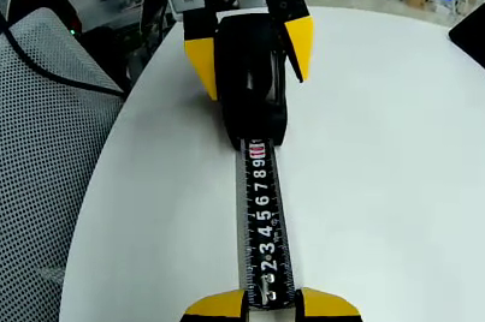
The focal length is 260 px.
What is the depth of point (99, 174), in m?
0.183
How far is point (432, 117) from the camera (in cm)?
22.0
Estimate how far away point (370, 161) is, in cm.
18.6
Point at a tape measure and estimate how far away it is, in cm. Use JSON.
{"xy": [271, 288], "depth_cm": 11.8}
